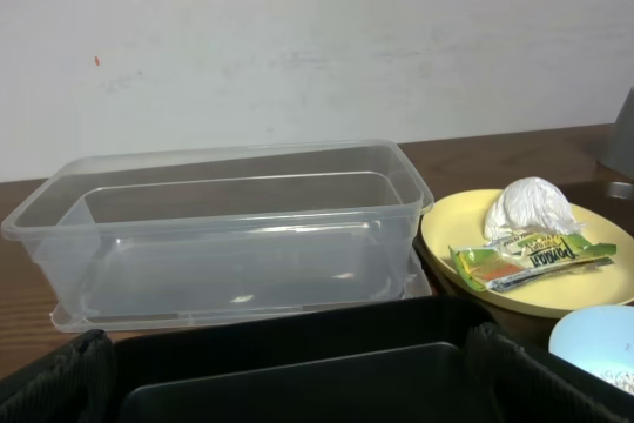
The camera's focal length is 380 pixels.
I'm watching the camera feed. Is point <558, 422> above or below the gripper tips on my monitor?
Below
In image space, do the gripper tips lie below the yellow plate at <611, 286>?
Yes
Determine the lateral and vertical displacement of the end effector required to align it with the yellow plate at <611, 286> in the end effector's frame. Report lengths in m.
Right by 0.271 metres, down by 0.121 metres
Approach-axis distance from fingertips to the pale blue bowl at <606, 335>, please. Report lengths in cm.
11.4 centimetres
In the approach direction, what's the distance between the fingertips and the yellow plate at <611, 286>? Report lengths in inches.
7.3 inches
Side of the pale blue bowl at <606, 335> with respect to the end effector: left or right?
Right
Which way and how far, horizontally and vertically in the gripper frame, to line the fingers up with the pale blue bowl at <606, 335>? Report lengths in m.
Right by 0.208 metres, down by 0.107 metres
